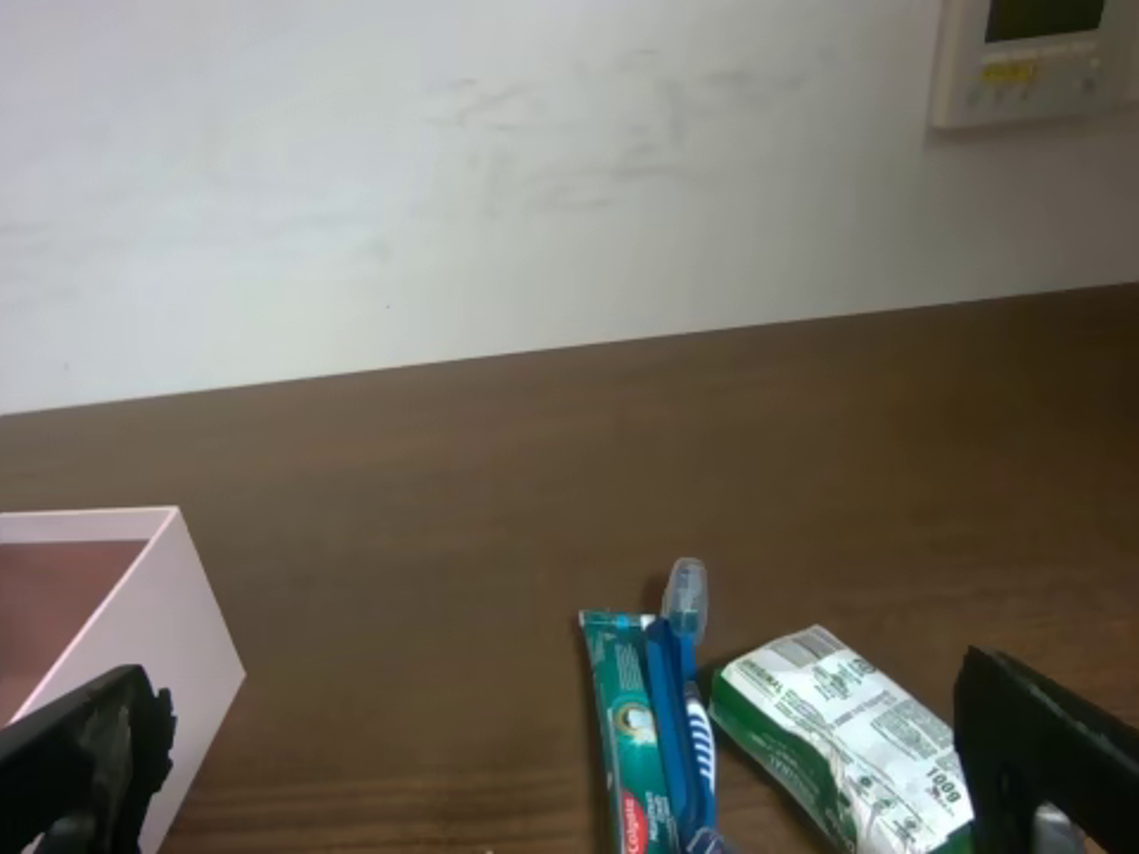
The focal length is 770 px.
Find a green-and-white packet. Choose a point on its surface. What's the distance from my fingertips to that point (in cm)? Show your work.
Where the fingertips would meet: at (525, 707), depth ≈ 9.5 cm
Green-and-white packet: at (853, 746), depth ≈ 24.4 cm
Ahead = object depth - fingertip depth = 24.4 - 9.5 = 14.9 cm
Right of the fingertips ≈ 10.4 cm
Down from the fingertips ≈ 6.8 cm
Total distance = √(ahead² + right² + down²) = √(14.9² + 10.4² + 6.8²) = 19.4 cm
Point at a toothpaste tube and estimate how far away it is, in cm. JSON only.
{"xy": [615, 629], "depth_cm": 32.8}
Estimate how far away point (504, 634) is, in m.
0.349
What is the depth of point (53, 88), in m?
0.517
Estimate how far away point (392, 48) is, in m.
0.518
